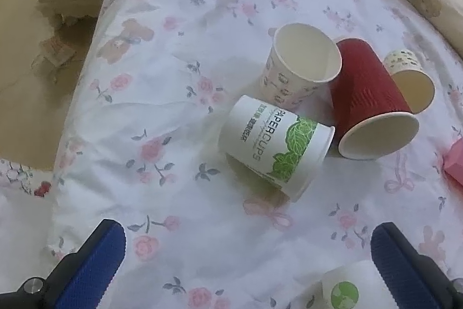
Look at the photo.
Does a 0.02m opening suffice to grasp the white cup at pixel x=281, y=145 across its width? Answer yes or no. no
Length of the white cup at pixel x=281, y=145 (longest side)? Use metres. About 0.083m, I think.
